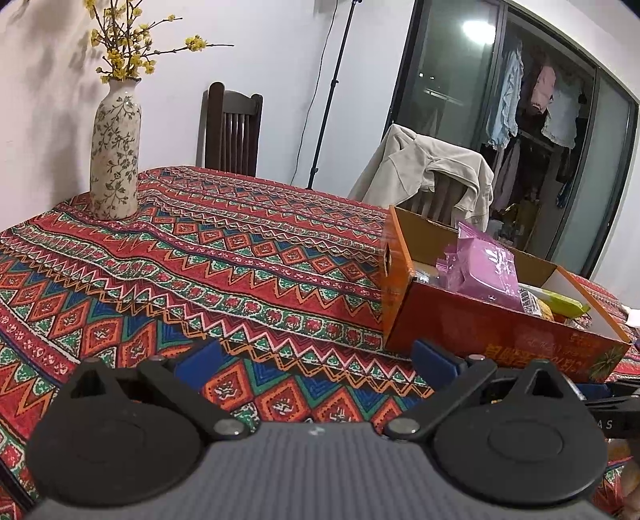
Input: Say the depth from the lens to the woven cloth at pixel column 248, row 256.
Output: I'd say 33.5cm.
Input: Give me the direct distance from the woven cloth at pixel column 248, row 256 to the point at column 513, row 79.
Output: It's about 287.8cm.
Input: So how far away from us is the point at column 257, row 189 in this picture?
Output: About 59.8cm.
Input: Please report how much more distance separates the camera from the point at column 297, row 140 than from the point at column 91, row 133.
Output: I'd say 127.5cm.
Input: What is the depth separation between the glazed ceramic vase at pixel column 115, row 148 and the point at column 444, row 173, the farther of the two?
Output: The point at column 444, row 173 is farther by 82.3cm.
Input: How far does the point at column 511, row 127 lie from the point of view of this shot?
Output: I'd say 202.5cm.
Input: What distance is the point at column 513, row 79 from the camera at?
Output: It's about 183.7cm away.
